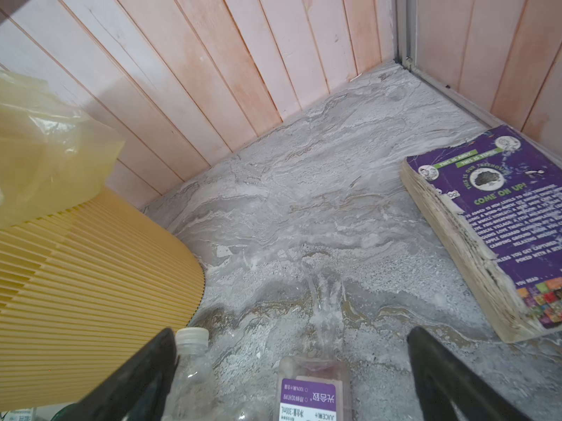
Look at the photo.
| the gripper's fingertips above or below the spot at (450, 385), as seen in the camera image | above |
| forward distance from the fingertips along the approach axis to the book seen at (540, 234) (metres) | 0.12 |
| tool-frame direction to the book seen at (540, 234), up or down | down |
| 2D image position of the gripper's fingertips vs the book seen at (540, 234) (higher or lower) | lower |
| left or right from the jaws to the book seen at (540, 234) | right |
